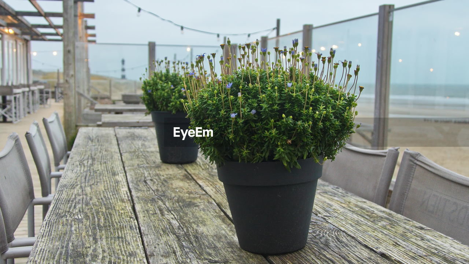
| camera-to-patio chair near 41,161 distance | 3.6 meters |
